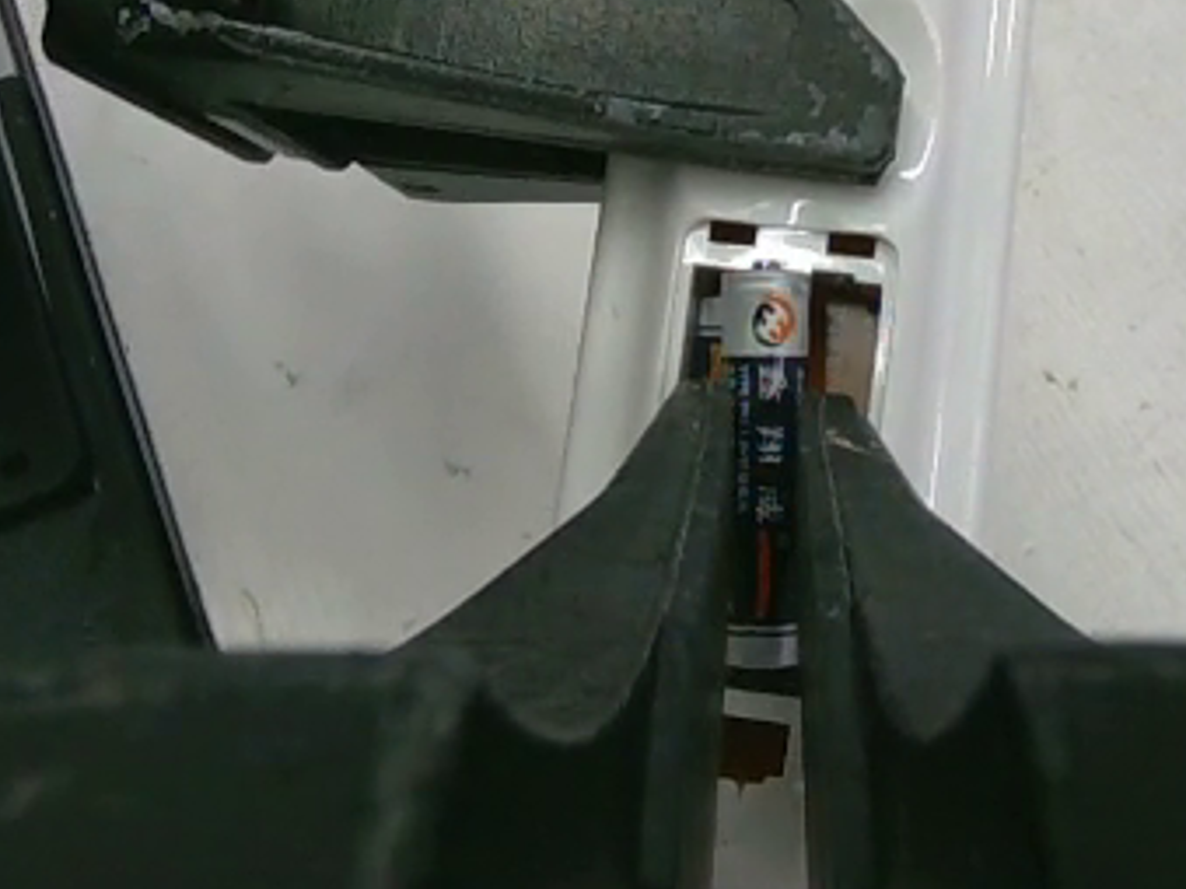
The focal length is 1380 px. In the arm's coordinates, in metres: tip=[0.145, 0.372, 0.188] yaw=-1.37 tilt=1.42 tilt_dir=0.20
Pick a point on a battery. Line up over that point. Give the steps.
Battery: at (764, 302)
Where the gripper would land: (754, 780)
Offset right in the image ~ -0.001 m
Offset up in the image ~ 0.012 m
Image right, in the arm's axes = (cos(yaw), sin(yaw)) = (cos(-1.37), sin(-1.37)) = (0.199, -0.980)
Image up, in the arm's axes = (-sin(yaw), cos(yaw)) = (0.980, 0.199)
Move = offset right * image right + offset up * image up = -0.001 * (0.199, -0.980) + 0.012 * (0.980, 0.199) = (0.012, 0.003) m
New position = tip + move = (0.145, 0.372) + (0.012, 0.003) = (0.157, 0.375) m
Distance to move = sqrt(0.012**2 + 0.003**2) = 0.012 m
Lined up already (within 0.02 m)? 0.012 < 0.02, so yes
